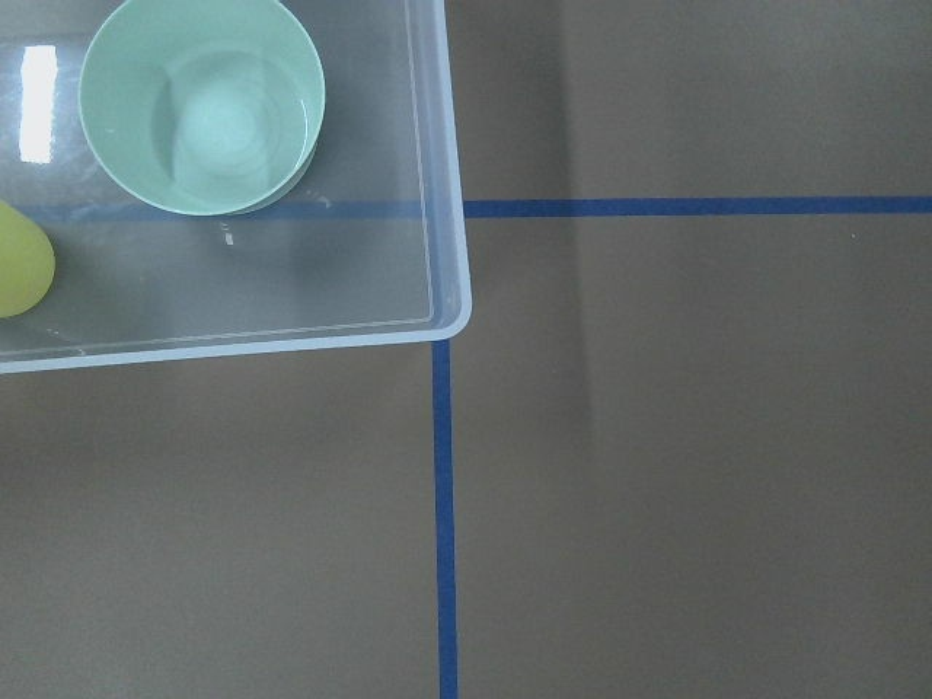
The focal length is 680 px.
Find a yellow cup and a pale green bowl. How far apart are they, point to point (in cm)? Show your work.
Yellow cup: at (26, 258), depth ≈ 33.9 cm
Pale green bowl: at (201, 91), depth ≈ 37.9 cm
Offset across the image ≈ 12.3 cm
Depth offset = 37.9 − 33.9 = 4.0 cm
Total distance = √(offset across the image² + depth offset²) = √(12.3² + 4.0²) = 12.9 cm
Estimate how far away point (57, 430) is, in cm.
36.8
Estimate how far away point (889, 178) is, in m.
0.399
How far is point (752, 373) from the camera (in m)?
0.391
